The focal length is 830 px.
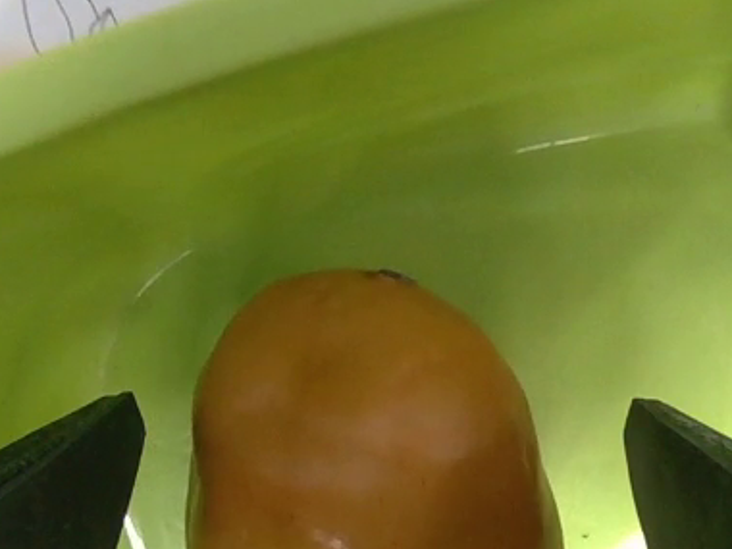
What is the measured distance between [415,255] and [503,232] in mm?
19

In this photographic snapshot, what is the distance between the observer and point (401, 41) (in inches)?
3.81

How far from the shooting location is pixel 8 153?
8.7 centimetres

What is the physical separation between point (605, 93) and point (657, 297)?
0.044m

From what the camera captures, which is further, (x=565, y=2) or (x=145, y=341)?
(x=145, y=341)

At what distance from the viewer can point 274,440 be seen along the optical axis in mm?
125

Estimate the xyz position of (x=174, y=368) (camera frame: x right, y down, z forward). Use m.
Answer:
(-0.040, 0.020, 0.173)

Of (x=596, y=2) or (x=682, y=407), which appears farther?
(x=682, y=407)

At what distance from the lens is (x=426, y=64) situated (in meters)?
0.115

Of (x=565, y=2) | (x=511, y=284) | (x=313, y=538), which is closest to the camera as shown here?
(x=565, y=2)

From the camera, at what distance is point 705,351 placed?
17.4 cm

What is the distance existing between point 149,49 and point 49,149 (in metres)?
0.017

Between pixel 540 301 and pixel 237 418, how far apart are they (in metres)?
0.073

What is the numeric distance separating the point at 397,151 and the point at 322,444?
6.5cm

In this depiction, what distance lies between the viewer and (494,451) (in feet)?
0.419

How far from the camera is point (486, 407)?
0.130 m

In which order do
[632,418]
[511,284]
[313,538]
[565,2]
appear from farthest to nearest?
[511,284], [632,418], [313,538], [565,2]

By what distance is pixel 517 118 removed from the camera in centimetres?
16.1

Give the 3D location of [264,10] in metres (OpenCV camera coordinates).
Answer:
(-0.010, -0.026, 0.085)

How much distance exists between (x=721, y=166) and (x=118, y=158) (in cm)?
11.9

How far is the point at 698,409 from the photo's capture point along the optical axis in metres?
0.176

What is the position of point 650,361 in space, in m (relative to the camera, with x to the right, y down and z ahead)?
(0.061, 0.019, 0.174)

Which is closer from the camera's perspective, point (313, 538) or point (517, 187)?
point (313, 538)
